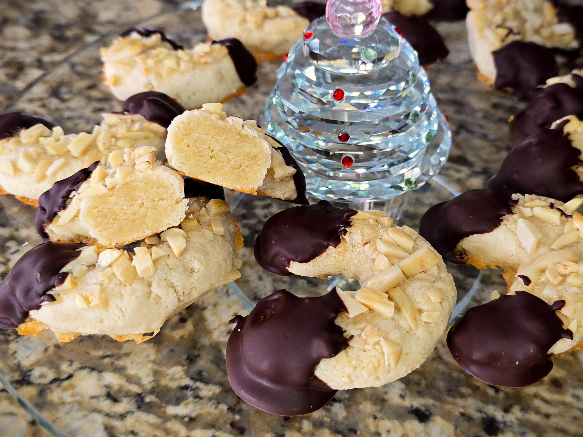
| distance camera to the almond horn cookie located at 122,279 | 0.258 m |
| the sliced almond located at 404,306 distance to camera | 0.254 m |
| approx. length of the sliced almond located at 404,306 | 0.014 m |
